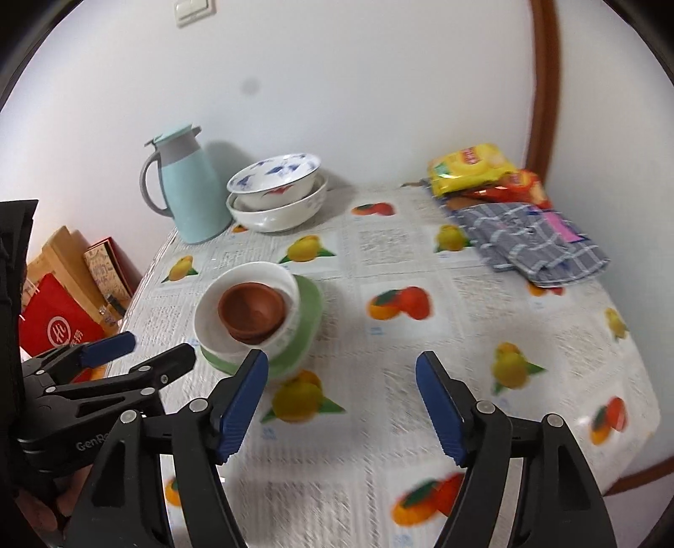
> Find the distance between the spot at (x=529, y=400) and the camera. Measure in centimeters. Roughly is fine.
21 centimeters
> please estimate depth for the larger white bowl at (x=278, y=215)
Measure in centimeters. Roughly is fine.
40 centimeters
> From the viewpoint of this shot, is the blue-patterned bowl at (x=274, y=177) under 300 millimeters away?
no
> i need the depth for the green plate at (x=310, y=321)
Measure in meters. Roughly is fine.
0.27 meters
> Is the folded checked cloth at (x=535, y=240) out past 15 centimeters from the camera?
yes
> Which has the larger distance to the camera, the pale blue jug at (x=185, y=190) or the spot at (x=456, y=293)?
the pale blue jug at (x=185, y=190)
